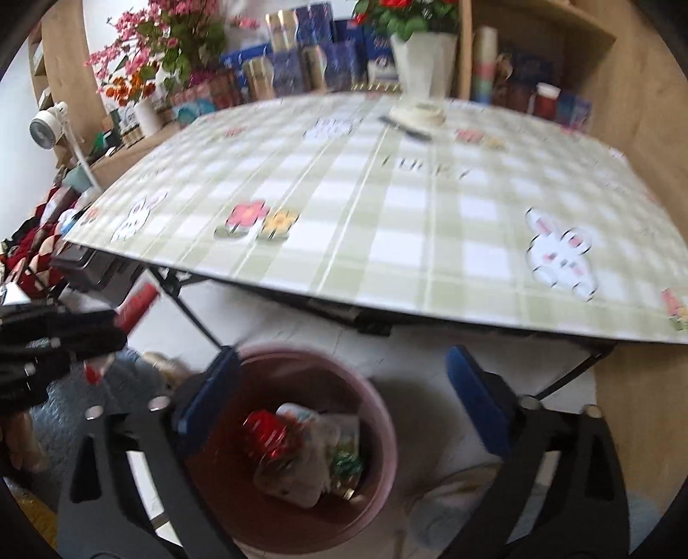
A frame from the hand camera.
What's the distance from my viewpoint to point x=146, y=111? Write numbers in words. Thirty-one inches
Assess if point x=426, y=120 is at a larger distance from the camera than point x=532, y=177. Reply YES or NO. YES
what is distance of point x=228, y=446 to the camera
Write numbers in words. Twelve inches
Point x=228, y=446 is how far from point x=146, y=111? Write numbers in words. Fifty-three inches
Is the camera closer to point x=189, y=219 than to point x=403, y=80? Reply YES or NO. YES
